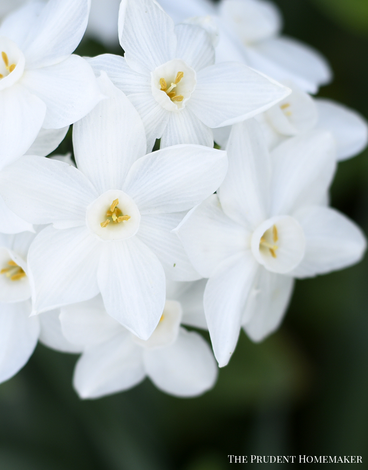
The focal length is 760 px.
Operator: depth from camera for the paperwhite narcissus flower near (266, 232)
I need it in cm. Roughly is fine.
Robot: roughly 11 centimeters
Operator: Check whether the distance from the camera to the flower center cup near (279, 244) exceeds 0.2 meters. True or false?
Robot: false
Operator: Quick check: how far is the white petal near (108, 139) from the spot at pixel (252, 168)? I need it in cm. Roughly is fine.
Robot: roughly 2 centimeters
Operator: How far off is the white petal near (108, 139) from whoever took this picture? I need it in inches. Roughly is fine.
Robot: roughly 4 inches
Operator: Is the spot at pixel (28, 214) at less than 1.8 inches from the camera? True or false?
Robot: false
